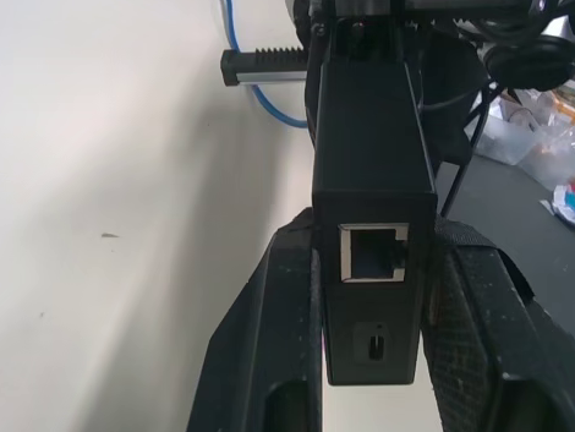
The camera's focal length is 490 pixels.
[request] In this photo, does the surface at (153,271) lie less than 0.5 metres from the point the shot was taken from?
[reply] yes
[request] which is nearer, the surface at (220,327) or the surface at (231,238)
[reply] the surface at (220,327)
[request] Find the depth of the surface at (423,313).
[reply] 0.090 metres
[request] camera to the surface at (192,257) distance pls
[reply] 0.225 metres
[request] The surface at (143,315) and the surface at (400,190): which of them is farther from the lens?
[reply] the surface at (143,315)
